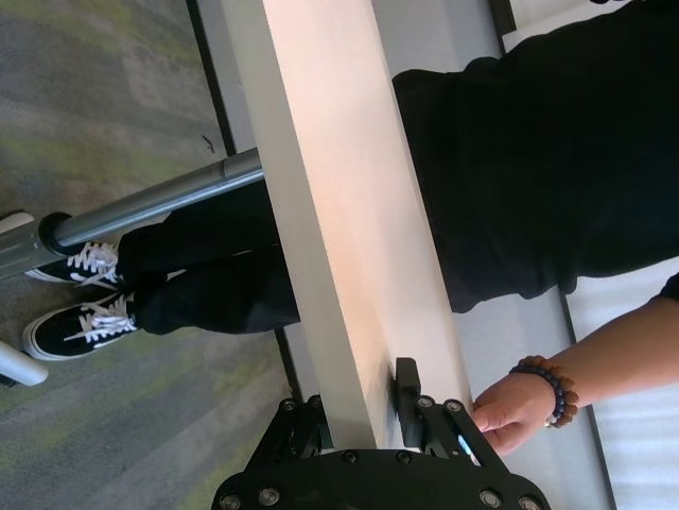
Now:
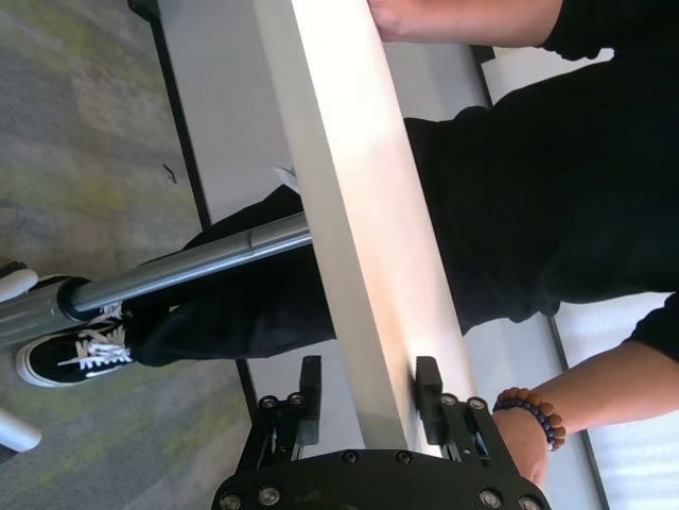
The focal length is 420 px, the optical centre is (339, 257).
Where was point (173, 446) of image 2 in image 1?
[220, 384]
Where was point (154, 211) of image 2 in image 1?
hidden
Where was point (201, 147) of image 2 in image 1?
[235, 117]
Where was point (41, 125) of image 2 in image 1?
[102, 105]
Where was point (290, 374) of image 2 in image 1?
hidden
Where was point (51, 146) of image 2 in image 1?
[110, 123]
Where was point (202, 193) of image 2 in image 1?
hidden
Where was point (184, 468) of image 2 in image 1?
[229, 402]
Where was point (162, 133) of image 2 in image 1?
[200, 105]
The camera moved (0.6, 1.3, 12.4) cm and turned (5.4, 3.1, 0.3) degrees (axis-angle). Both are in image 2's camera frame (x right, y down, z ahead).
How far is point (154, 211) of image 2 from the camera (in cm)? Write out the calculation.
Match in image 1: hidden, so can't triangulate
Estimated depth ~ 123.8 cm
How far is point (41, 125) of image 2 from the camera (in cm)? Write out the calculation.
Match in image 1: (102, 105)
Lens distortion: small
With the camera's turn undone = (102, 105) rotated by (-5.4, -3.1, -0.3) degrees = (78, 146)
Parallax in x = 78 - 41 = 37 px
Pixels from centre = 78 - 339 = -261 px
Depth = (focal length * move right - pixels from centre * move ahead) / parallax = (420 * 0.6 - (-261) * 12.4) / 37 = (252 - (-3236.4)) / 37 = 3488.4 / 37 = 94.3 cm
